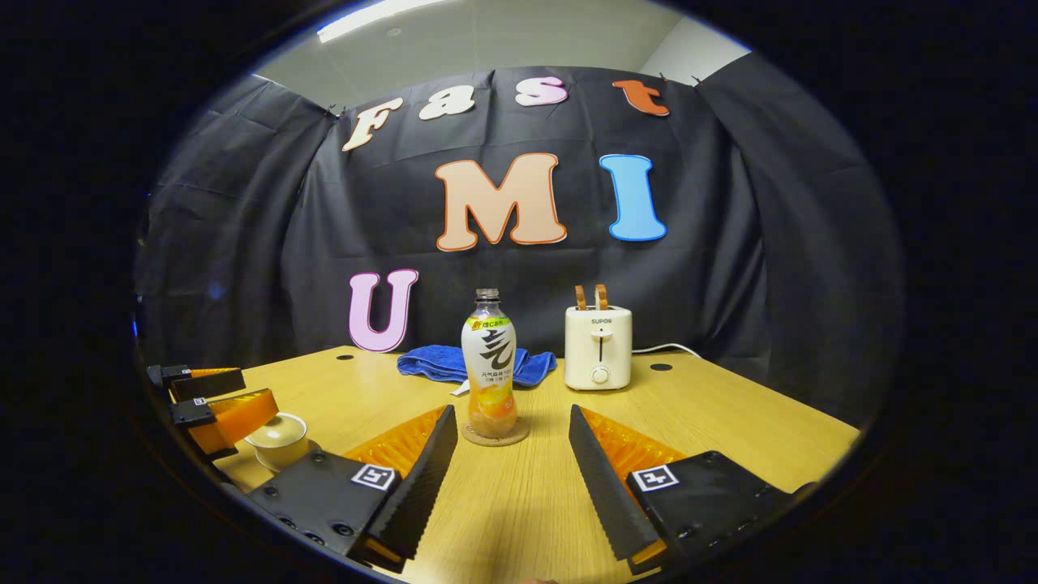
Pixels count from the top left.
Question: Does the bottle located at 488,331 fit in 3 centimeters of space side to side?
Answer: no

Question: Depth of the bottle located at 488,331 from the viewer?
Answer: about 27.2 centimeters

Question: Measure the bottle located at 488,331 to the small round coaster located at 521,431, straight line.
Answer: about 18.1 centimeters

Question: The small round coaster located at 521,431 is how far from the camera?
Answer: about 32.1 centimeters

